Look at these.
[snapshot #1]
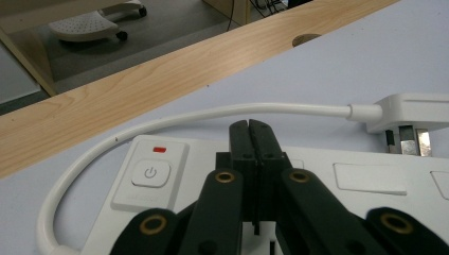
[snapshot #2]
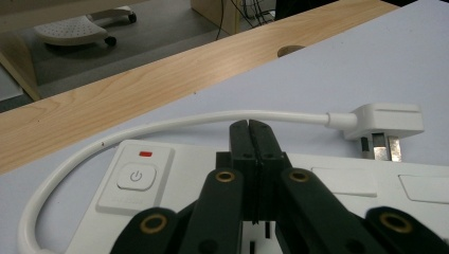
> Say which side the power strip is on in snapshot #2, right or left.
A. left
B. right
A
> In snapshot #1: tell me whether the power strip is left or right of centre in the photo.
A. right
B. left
A
